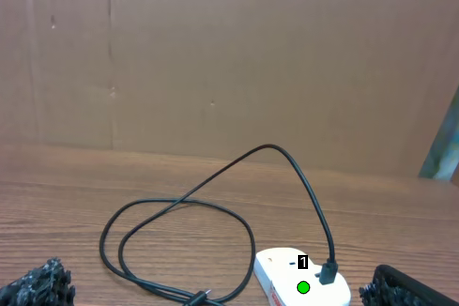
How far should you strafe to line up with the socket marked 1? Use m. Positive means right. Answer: 0.07
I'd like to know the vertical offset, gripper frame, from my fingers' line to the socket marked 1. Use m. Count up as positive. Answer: -0.14
